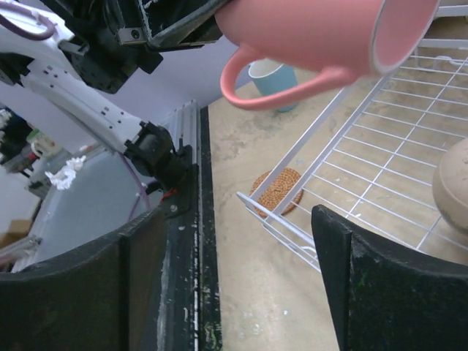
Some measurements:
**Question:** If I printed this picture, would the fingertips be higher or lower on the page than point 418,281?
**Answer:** higher

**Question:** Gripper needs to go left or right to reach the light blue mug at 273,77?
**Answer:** right

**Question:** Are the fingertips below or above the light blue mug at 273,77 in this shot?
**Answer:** below

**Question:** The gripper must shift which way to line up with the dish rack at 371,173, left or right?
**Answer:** right

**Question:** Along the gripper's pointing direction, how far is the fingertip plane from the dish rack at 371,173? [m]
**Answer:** 0.194 metres

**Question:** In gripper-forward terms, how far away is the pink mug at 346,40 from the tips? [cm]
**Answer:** 4.6 centimetres

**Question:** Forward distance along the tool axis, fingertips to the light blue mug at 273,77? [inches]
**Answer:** 16.0 inches

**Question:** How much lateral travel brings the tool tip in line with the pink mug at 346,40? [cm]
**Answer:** right: 4.9 centimetres

